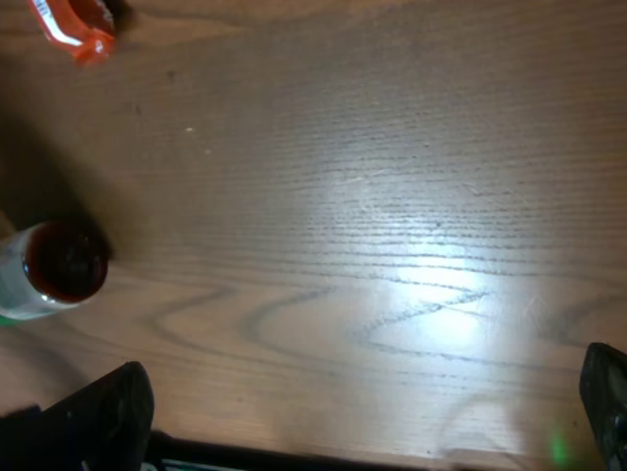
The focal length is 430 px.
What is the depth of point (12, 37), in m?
0.277
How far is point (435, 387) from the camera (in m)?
0.335
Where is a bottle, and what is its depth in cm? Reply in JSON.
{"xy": [20, 274], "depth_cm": 29.0}
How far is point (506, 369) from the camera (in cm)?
31.1
